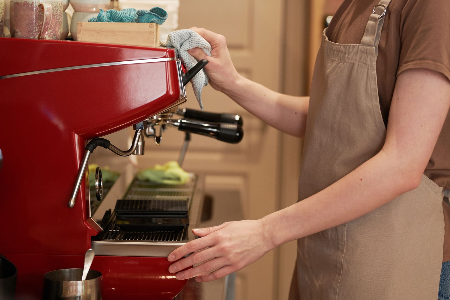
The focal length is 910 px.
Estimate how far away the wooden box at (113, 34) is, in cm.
149.2
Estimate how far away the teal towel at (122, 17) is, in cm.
152.1
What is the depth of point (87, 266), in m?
1.46
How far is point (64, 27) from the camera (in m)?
1.57
